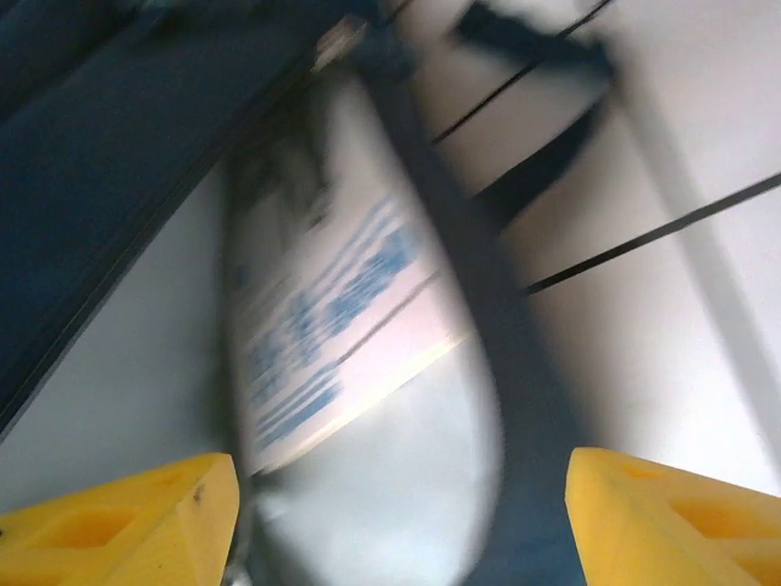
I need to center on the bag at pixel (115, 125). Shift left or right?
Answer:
left
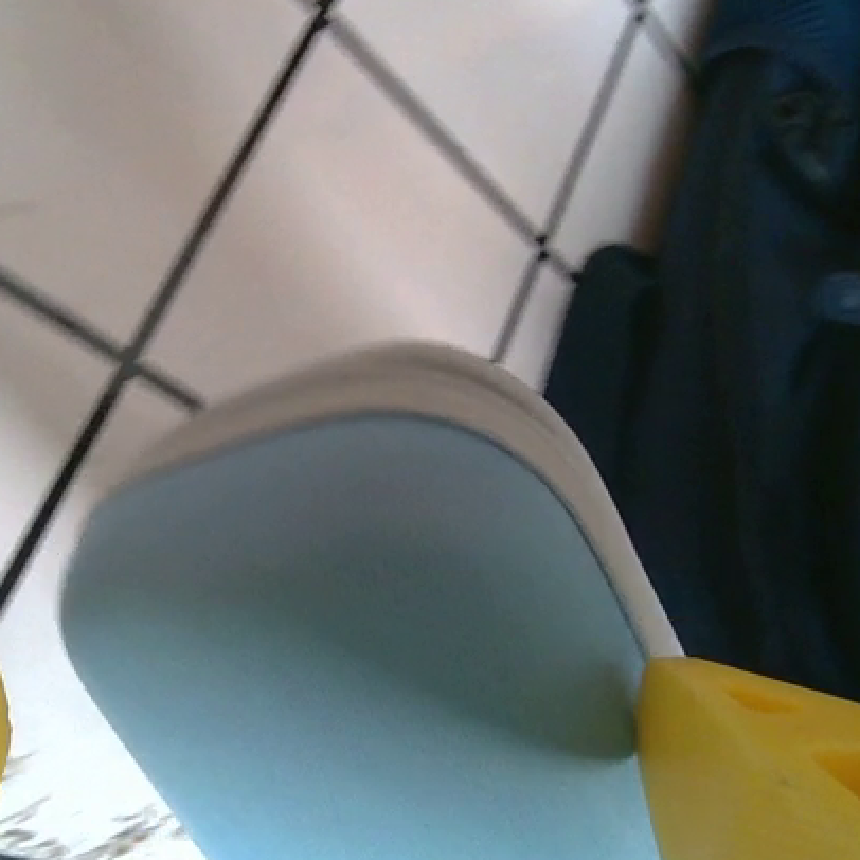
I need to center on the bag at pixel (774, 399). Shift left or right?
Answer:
right
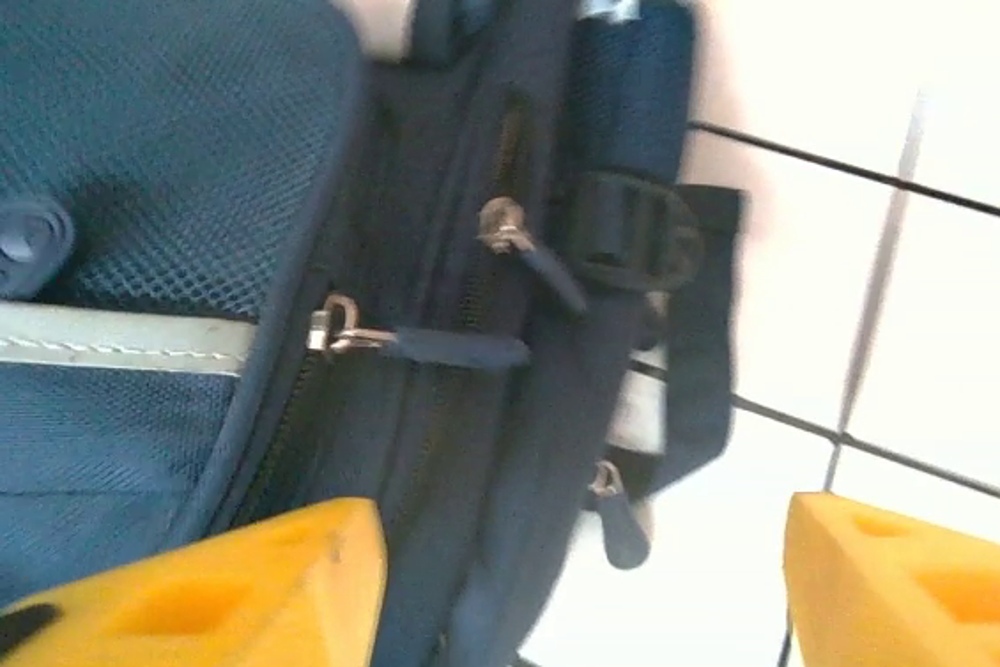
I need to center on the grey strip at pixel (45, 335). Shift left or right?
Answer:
left
